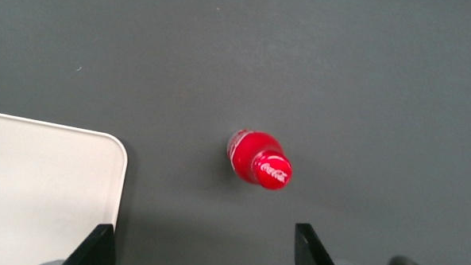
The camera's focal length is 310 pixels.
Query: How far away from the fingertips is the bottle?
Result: 81 mm
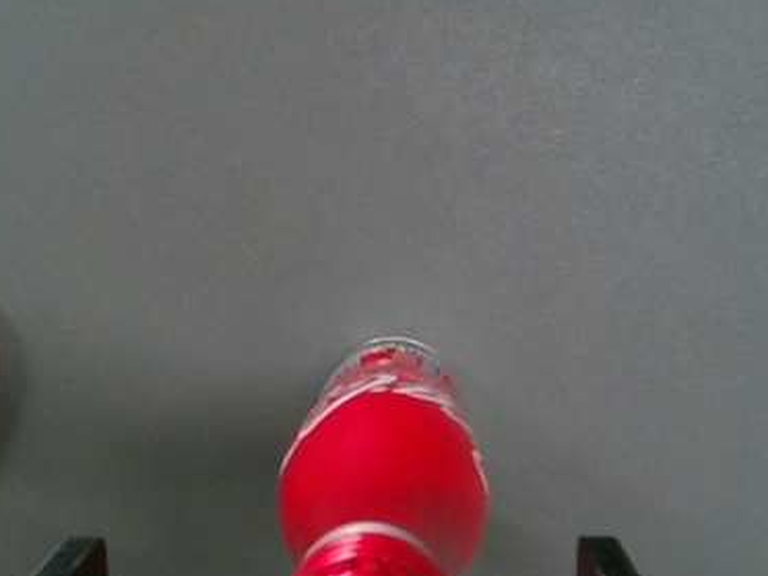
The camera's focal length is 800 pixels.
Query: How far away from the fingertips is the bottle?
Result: 18 mm
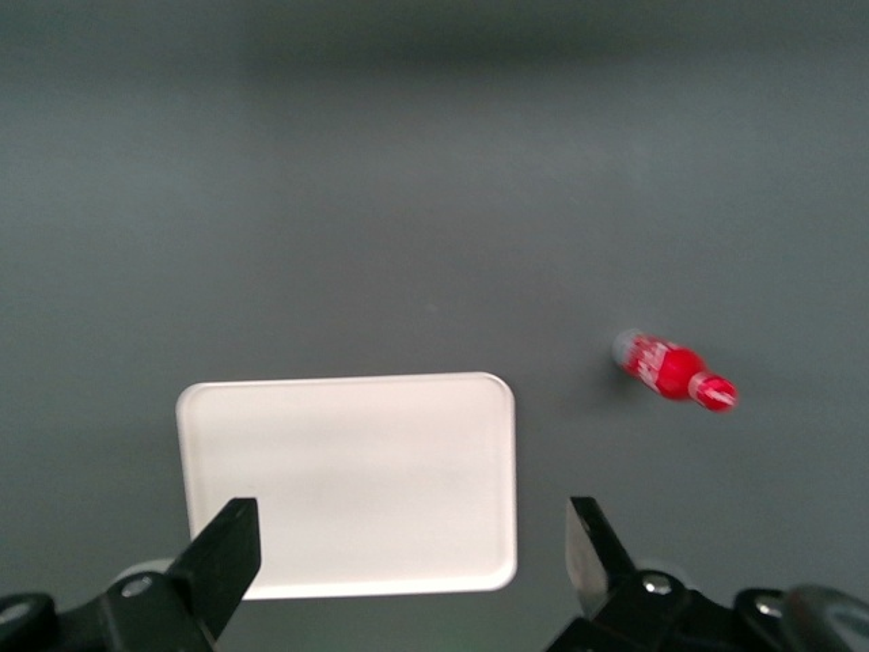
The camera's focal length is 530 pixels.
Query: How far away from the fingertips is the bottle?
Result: 383 mm
